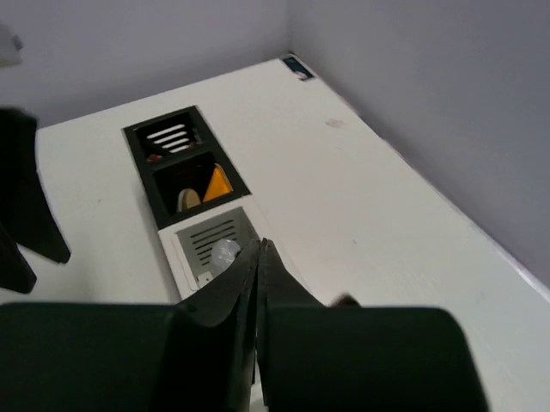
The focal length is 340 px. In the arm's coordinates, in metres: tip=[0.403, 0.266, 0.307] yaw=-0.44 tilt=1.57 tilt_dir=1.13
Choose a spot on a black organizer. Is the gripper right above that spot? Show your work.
Black organizer: at (190, 152)
Spot straight below the gripper: (275, 388)
Error right in the image ≈ -0.105 m
Error up in the image ≈ 0.239 m
Image right, in the arm's axes = (cos(yaw), sin(yaw)) = (cos(-0.44), sin(-0.44)) = (0.905, -0.426)
Image up, in the arm's axes = (-sin(yaw), cos(yaw)) = (0.426, 0.905)
Move = error right × image right + error up × image up = -0.105 × (0.905, -0.426) + 0.239 × (0.426, 0.905) = (0.007, 0.261) m
Target = tip + move = (0.403, 0.266) + (0.007, 0.261) = (0.410, 0.527) m
Distance to move = √(0.007² + 0.261²) = 0.261 m
Lined up (within 0.02 m)? 0.261 ≥ 0.02, so no
